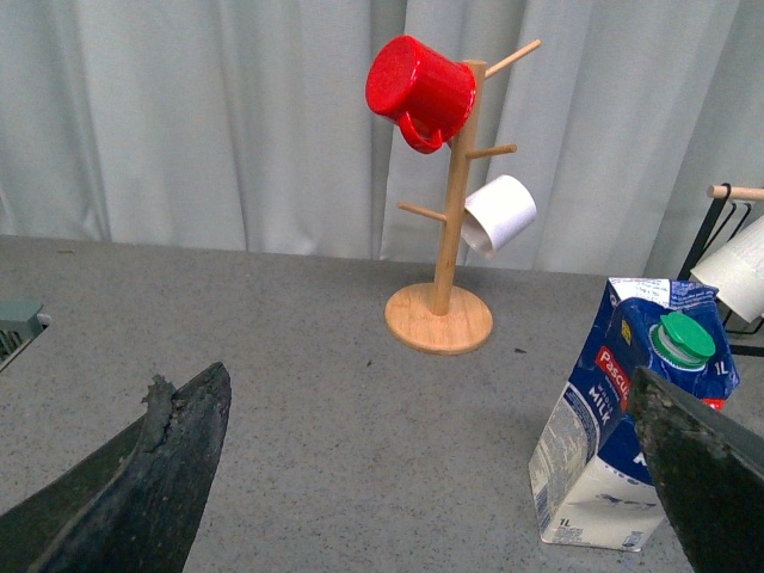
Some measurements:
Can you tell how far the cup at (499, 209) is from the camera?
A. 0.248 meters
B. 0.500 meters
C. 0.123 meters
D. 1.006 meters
B

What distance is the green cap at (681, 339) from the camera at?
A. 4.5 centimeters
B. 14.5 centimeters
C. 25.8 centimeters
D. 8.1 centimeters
C

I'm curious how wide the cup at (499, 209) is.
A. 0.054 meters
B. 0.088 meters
B

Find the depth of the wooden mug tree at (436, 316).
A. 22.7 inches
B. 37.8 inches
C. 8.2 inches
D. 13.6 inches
A

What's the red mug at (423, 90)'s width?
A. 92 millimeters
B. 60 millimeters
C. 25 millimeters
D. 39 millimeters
A

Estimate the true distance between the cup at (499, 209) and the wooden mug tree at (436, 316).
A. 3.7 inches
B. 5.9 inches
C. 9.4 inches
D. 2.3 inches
B

